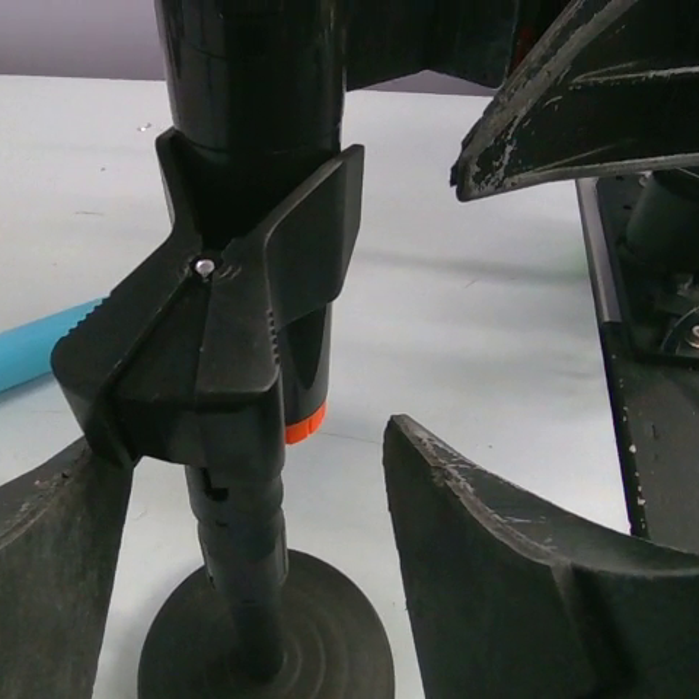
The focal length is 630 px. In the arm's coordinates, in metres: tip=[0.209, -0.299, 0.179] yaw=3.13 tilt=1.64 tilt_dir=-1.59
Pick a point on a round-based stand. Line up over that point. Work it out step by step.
Round-based stand: pixel (335, 641)
Spot straight below the gripper: (258, 430)
Error right in the picture ≈ 0.019 m
Error up in the picture ≈ 0.006 m (measured in the arm's xy plane; from this camera angle, the point appears below the landing spot)
Picture right, in the arm's axes = (cos(yaw), sin(yaw)) = (cos(3.13), sin(3.13)) = (-1.000, 0.012)
Picture up, in the arm's axes = (-sin(yaw), cos(yaw)) = (-0.012, -1.000)
Move = error right × picture right + error up × picture up = 0.019 × (-1.000, 0.012) + 0.006 × (-0.012, -1.000) = (-0.019, -0.006) m
New position = tip + move = (0.209, -0.299) + (-0.019, -0.006) = (0.190, -0.305) m
Distance to move = √((-0.019)² + (-0.006)²) = 0.01992 m
Lined up before moving (within 0.02 m)? 0.01992 < 0.02, so yes
